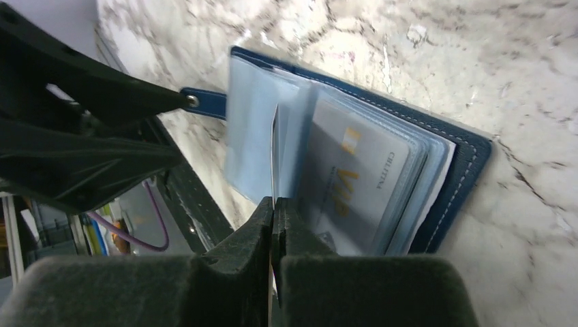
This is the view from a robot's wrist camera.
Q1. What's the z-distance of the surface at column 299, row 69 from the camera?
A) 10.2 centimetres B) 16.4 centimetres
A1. B

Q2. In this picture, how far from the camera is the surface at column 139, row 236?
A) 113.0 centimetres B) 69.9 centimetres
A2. B

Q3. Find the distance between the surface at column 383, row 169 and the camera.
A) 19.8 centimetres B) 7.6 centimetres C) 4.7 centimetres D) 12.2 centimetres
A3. D

